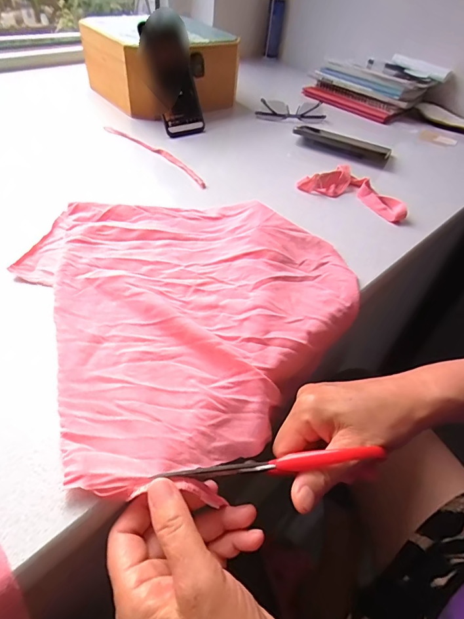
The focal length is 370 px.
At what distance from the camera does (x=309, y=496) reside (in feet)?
0.77

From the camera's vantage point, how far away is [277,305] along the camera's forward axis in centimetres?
35.7

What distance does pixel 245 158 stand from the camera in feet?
2.25

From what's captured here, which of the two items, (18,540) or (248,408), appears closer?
(18,540)

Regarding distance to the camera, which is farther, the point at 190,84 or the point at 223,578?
the point at 190,84

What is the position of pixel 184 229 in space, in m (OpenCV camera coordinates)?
(-0.056, -0.094, 0.436)

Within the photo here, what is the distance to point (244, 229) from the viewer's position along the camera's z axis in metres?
0.42

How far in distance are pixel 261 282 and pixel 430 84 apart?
78.8cm

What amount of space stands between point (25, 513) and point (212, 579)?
0.12m

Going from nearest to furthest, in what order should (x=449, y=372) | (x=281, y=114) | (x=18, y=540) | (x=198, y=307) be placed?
1. (x=18, y=540)
2. (x=449, y=372)
3. (x=198, y=307)
4. (x=281, y=114)

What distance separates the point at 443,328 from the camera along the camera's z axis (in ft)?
3.36

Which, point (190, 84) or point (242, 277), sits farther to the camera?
point (190, 84)

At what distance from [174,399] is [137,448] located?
0.149ft

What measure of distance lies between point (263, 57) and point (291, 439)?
1160 mm

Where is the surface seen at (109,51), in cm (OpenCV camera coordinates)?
(-21.0, -44.0, 63.3)

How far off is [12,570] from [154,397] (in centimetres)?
12.5

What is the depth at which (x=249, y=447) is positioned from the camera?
0.28 m

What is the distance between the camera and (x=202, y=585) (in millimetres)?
177

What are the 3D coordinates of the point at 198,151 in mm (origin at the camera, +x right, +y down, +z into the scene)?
(-60, -280, 659)

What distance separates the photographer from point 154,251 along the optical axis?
403 mm

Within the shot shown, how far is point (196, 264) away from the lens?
15.44 inches

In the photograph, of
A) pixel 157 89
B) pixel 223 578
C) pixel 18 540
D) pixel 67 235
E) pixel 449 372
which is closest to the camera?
pixel 223 578

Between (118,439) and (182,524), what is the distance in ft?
0.27
